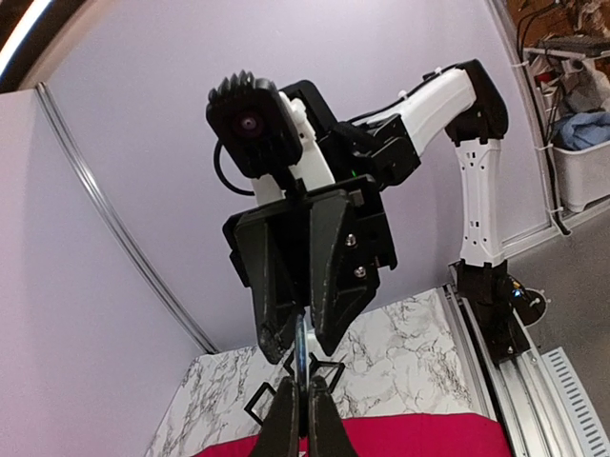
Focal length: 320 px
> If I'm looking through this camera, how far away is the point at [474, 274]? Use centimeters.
roughly 45.6 centimeters
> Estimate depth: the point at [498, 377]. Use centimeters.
roughly 41.2 centimeters
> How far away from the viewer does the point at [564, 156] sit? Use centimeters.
roughly 54.2 centimeters
